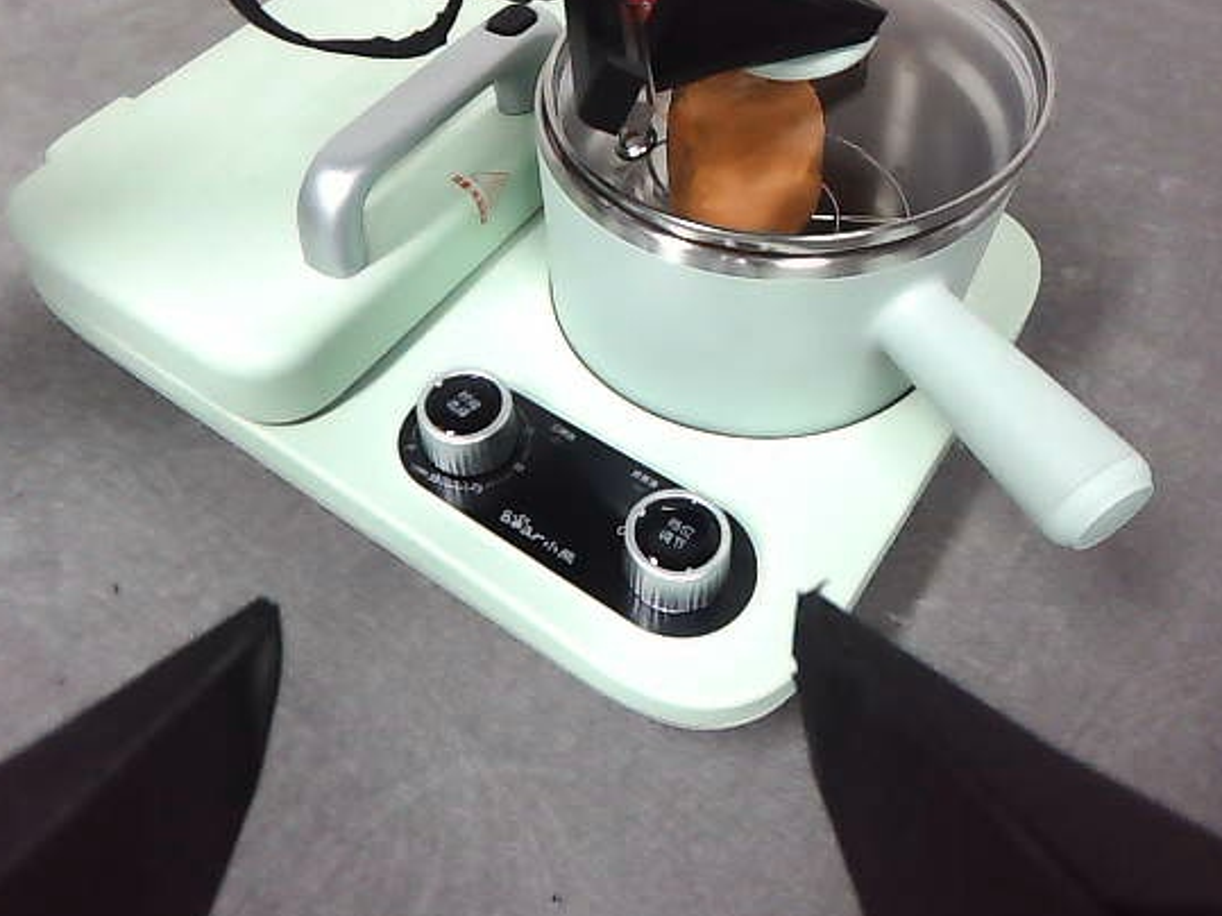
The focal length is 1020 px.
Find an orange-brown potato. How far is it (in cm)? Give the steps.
Location: (747, 137)
Edges: (668, 145), (822, 156)
Size in the image = √((822 − 668)² + (156 − 145)²) = 154 px
Real size ≈ 5.1 cm
Distance = focal length × real size / size in the image = 1020 × 5.1 / 154 = 33.8 cm
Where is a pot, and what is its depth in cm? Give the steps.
Location: (731, 332)
Edges: (569, 340), (990, 238)
Size in the image = √((990 − 569)² + (340 − 238)²) = 433 px
Real size ≈ 14.4 cm
Distance = focal length × real size / size in the image = 1020 × 14.4 / 433 = 33.9 cm
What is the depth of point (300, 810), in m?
0.340
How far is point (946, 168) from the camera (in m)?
0.355
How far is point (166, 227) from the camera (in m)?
0.391
